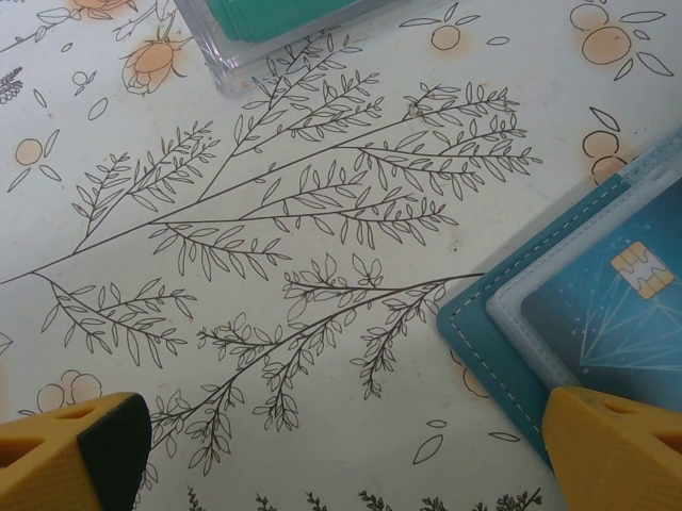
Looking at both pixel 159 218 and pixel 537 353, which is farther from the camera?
pixel 159 218

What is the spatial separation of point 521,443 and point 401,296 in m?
0.044

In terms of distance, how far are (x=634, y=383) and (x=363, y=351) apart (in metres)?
0.059

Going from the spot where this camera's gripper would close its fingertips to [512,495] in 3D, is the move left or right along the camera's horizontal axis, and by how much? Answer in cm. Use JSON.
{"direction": "right", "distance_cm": 3.8}

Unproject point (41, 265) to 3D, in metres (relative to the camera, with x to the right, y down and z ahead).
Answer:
(-0.088, 0.003, 0.123)

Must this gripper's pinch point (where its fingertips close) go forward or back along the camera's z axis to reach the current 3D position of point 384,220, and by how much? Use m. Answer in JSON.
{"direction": "forward", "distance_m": 0.019}

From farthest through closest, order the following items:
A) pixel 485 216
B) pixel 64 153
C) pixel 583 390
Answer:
pixel 64 153 > pixel 485 216 > pixel 583 390

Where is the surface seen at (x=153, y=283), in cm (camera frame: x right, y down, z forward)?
(-5.1, 0.8, 11.7)

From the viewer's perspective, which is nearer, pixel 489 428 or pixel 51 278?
pixel 489 428

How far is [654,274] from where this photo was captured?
9.2cm

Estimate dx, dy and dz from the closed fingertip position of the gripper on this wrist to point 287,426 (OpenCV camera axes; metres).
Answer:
(-0.014, 0.008, 0.012)

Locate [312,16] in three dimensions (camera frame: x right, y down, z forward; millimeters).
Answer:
(-7, -67, 116)

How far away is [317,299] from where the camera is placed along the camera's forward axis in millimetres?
110

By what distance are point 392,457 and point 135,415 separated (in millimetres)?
59

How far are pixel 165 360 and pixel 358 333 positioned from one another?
0.053m

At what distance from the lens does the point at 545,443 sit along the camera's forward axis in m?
0.094

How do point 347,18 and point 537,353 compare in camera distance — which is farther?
point 347,18

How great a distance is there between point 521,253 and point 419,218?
0.027 metres

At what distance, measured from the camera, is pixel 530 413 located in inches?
3.70

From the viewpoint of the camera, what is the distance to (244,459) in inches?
4.13

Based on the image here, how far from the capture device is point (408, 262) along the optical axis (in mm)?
109

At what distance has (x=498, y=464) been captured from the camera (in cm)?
9.7

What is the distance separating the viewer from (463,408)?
101 millimetres

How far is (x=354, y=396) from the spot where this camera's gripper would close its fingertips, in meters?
0.011

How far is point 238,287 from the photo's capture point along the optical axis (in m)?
0.114

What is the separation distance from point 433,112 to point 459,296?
5.2 centimetres

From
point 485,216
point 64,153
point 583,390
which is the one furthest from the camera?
point 64,153
